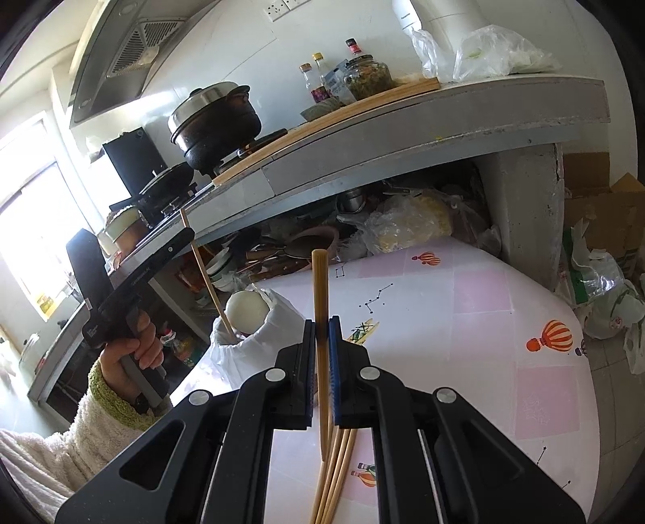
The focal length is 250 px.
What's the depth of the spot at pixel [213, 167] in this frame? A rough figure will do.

67 centimetres

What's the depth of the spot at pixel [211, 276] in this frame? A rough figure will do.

98 centimetres

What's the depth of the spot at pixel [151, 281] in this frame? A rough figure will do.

104 centimetres

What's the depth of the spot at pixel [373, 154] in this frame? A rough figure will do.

32 centimetres

